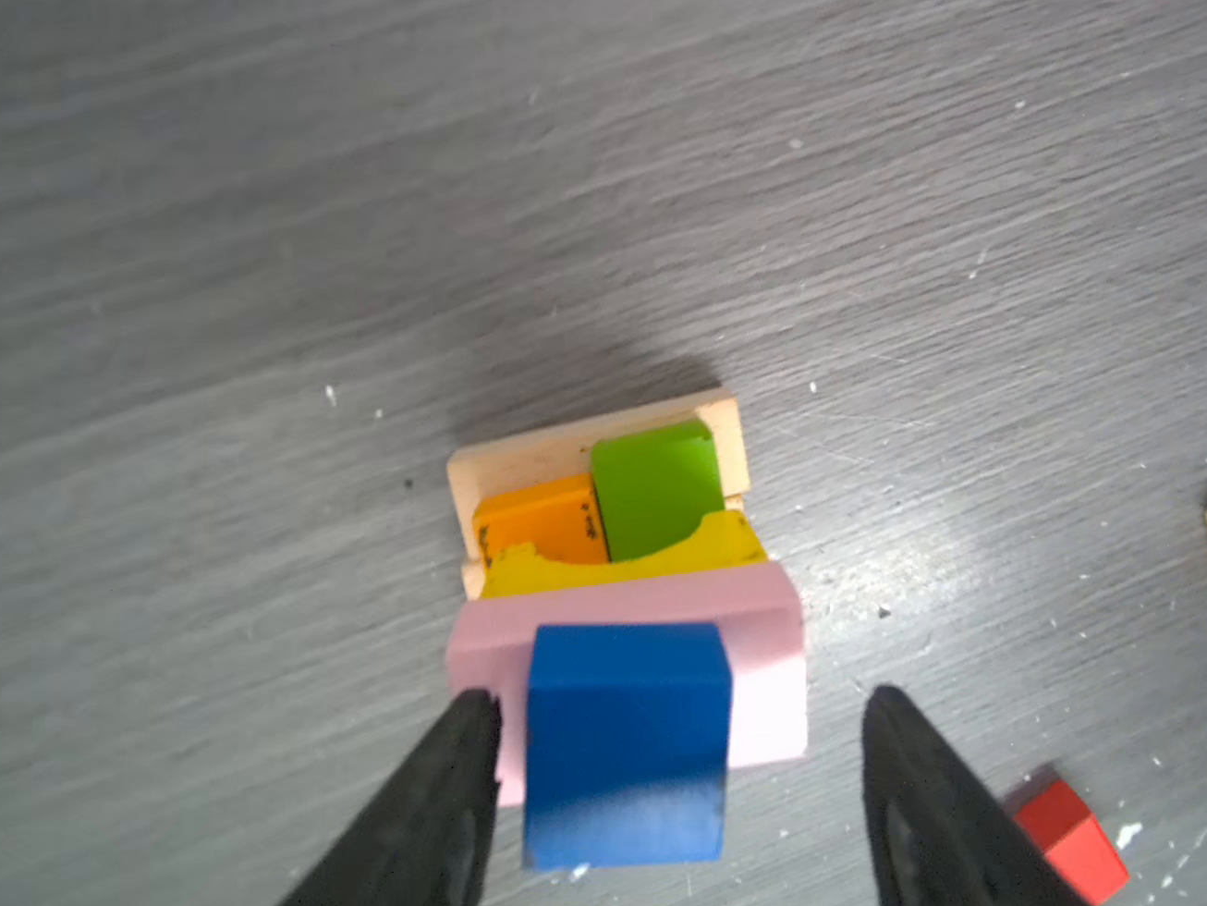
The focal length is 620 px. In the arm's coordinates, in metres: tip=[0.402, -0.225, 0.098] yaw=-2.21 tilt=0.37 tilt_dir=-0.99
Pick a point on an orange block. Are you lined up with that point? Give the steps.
Orange block: at (544, 516)
Spot straight below the gripper: (666, 736)
Error right in the picture: about -0.021 m
Error up in the picture: about 0.015 m
Picture right, in the arm's axes = (cos(yaw), sin(yaw)) = (cos(-2.21), sin(-2.21)) = (-0.597, -0.803)
Picture up, in the arm's axes = (-sin(yaw), cos(yaw)) = (0.803, -0.597)
Move = error right * picture right + error up * picture up = -0.021 * (-0.597, -0.803) + 0.015 * (0.803, -0.597) = (0.025, 0.008) m
New position = tip + move = (0.402, -0.225) + (0.025, 0.008) = (0.427, -0.217) m
Distance to move = sqrt(0.025^2 + 0.008^2) = 0.026 m
Lined up (within 0.02 m)? 0.026 >= 0.02, so no
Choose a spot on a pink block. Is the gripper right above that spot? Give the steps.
Pink block: at (748, 600)
Spot straight below the gripper: (666, 736)
Error right in the picture: about 0.015 m
Error up in the picture: about 0.013 m
Picture right, in the arm's axes = (cos(yaw), sin(yaw)) = (cos(-2.21), sin(-2.21)) = (-0.597, -0.803)
Picture up, in the arm's axes = (-sin(yaw), cos(yaw)) = (0.803, -0.597)
Move = error right * picture right + error up * picture up = 0.015 * (-0.597, -0.803) + 0.013 * (0.803, -0.597) = (0.001, -0.020) m
New position = tip + move = (0.402, -0.225) + (0.001, -0.020) = (0.403, -0.245) m
Distance to move = sqrt(0.001^2 + (-0.020)^2) = 0.02002 m
Lined up (within 0.02 m)? 0.02002 >= 0.02, so no
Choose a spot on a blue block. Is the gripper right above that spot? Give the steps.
Blue block: at (630, 689)
Spot straight below the gripper: (666, 736)
Error right in the picture: about -0.006 m
Error up in the picture: about 0.010 m
Picture right, in the arm's axes = (cos(yaw), sin(yaw)) = (cos(-2.21), sin(-2.21)) = (-0.597, -0.803)
Picture up, in the arm's axes = (-sin(yaw), cos(yaw)) = (0.803, -0.597)
Move = error right * picture right + error up * picture up = -0.006 * (-0.597, -0.803) + 0.010 * (0.803, -0.597) = (0.012, -0.001) m
New position = tip + move = (0.402, -0.225) + (0.012, -0.001) = (0.414, -0.226) m
Distance to move = sqrt(0.012^2 + (-0.001)^2) = 0.012 m
Lined up (within 0.02 m)? 0.012 < 0.02, so yes
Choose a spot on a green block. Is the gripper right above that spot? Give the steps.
Green block: at (655, 473)
Spot straight below the gripper: (666, 736)
Error right in the picture: about 0.005 m
Error up in the picture: about 0.024 m
Picture right, in the arm's axes = (cos(yaw), sin(yaw)) = (cos(-2.21), sin(-2.21)) = (-0.597, -0.803)
Picture up, in the arm's axes = (-sin(yaw), cos(yaw)) = (0.803, -0.597)
Move = error right * picture right + error up * picture up = 0.005 * (-0.597, -0.803) + 0.024 * (0.803, -0.597) = (0.016, -0.018) m
New position = tip + move = (0.402, -0.225) + (0.016, -0.018) = (0.418, -0.243) m
Distance to move = sqrt(0.016^2 + (-0.018)^2) = 0.024 m
Lined up (within 0.02 m)? 0.024 >= 0.02, so no
